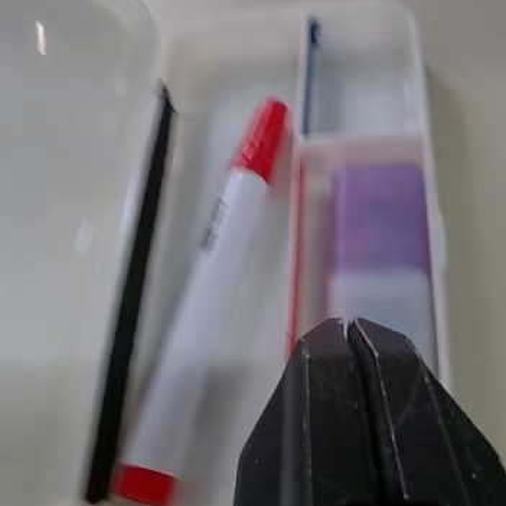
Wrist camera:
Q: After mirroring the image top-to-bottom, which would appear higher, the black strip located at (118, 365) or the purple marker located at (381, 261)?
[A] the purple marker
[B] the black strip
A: [B] the black strip
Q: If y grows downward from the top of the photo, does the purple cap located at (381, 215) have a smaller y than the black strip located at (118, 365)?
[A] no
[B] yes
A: [B] yes
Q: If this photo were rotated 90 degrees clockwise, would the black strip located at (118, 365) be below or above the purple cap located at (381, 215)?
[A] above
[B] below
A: [A] above
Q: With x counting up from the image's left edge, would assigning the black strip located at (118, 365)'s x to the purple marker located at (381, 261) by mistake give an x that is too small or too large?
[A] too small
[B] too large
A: [A] too small
